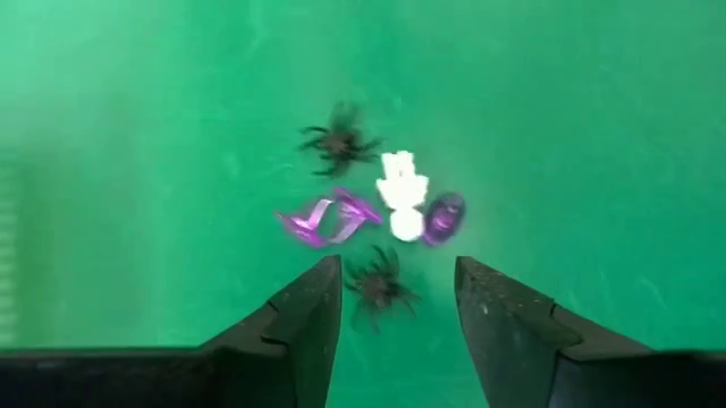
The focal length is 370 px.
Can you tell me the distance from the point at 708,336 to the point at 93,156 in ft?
0.873

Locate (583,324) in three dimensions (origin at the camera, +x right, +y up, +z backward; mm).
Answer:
(39, -21, -66)

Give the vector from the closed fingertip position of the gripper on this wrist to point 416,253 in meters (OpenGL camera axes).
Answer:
(0.011, 0.000, -0.041)

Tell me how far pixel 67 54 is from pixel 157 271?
115mm

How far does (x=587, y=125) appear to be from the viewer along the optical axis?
0.158 m

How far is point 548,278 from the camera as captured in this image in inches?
5.79

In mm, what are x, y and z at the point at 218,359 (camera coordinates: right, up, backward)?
(-14, -15, -35)

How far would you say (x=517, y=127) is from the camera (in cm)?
15.9

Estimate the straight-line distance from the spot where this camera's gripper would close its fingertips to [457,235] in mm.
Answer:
51

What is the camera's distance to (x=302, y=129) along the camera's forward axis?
6.36 inches

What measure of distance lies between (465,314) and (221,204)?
111 mm

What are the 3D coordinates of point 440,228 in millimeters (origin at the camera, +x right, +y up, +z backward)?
(31, -8, -150)

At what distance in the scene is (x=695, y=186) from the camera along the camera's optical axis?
152 mm

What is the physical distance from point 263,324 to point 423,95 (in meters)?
0.128

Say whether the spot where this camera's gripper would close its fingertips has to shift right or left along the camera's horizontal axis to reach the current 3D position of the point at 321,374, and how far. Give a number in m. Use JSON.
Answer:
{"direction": "left", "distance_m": 0.020}

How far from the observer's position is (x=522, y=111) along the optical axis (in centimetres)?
16.0

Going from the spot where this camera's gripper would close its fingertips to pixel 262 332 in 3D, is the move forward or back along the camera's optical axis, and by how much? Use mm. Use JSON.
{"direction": "back", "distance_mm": 48}

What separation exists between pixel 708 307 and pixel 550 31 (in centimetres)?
13.3

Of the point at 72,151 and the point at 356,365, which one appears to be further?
the point at 72,151

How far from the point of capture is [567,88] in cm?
16.1

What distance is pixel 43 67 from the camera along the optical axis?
0.563ft

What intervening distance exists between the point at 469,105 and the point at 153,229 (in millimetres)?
146

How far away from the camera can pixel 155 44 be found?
0.172 metres
